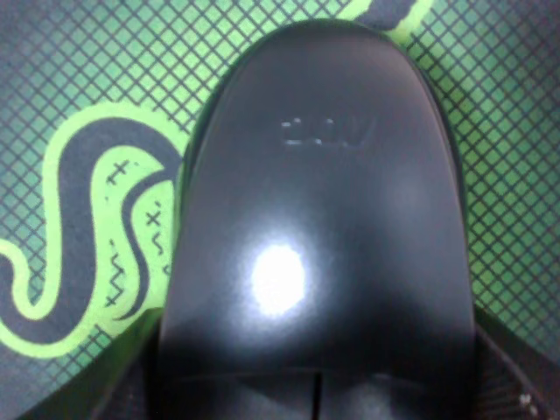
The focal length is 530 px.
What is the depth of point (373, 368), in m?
0.088
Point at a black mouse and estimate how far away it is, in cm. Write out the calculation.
Position in the image: (319, 299)
Endpoints: (180, 220), (464, 220)
Size in the image = 464 - 180 = 284 px
Actual size ≈ 4.9 cm
Depth = focal length × actual size / size in the image = 530 × 4.9 / 284 = 9.1 cm
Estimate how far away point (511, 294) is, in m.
0.141
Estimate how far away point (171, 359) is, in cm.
8.8
